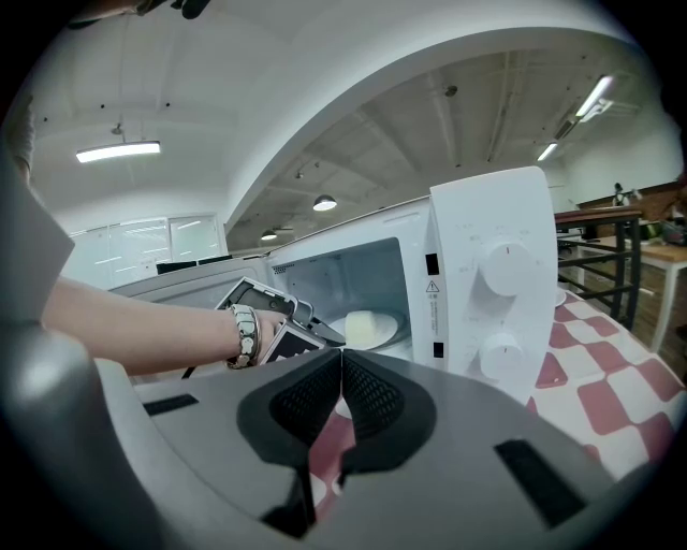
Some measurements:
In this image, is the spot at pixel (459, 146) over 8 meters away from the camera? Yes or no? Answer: no
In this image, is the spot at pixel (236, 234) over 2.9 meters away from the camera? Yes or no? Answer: yes
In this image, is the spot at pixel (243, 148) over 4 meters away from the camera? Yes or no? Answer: no
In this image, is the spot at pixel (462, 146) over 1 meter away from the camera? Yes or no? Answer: yes
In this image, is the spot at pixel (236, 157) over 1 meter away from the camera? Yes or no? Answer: yes
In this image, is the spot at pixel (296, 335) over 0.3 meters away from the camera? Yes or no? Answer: no
